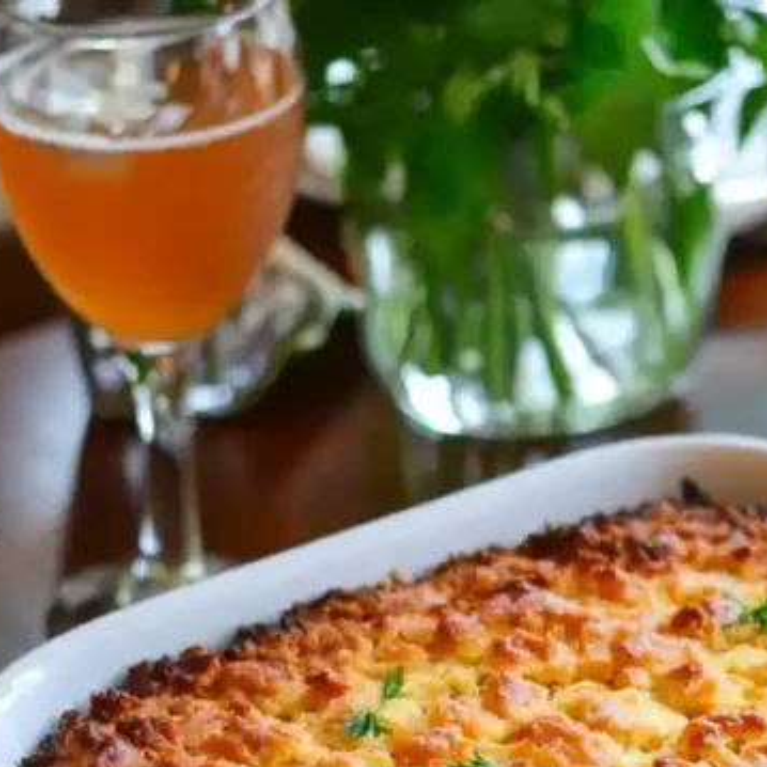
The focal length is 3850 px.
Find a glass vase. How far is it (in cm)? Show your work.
Location: (550, 287)
Endpoints: (374, 370), (716, 208)
Apparent size = sqrt((716 - 374)^2 + (370 - 208)^2) = 378 px
Real size: about 11.1 cm
Distance = focal length * real size / apparent size = 3850 * 11.1 / 378 = 113.1 cm
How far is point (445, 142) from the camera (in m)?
1.06
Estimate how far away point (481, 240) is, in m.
1.11
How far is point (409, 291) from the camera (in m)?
1.13
